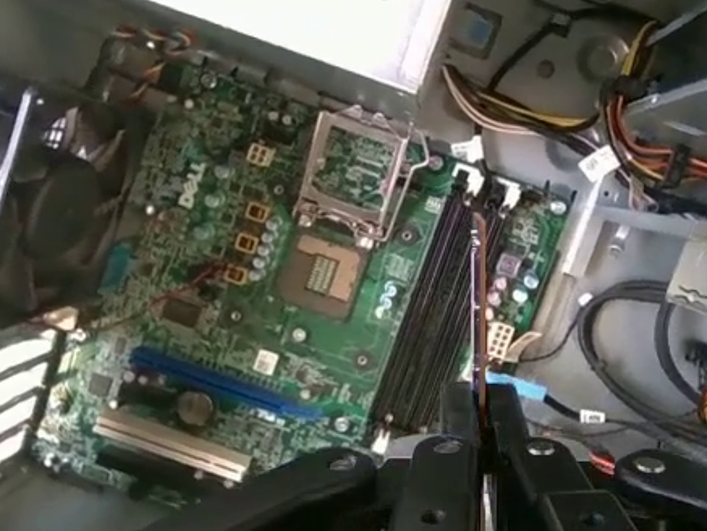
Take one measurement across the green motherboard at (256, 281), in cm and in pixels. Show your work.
Real size: about 19.9 cm
Edges: (202, 439), (316, 107)
Size in pixels = sqrt((316 - 202)^2 + (439 - 107)^2) = 351 px
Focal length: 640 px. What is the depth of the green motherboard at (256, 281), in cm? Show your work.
Depth = focal length * real size / size in pixels = 640 * 19.9 / 351 = 36.3 cm
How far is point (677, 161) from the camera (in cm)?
33.2
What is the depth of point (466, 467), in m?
0.11
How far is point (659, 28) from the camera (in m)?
0.32
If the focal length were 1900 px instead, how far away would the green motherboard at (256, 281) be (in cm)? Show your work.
Depth = focal length * real size / size in pixels = 1900 * 19.9 / 351 = 107.7 cm
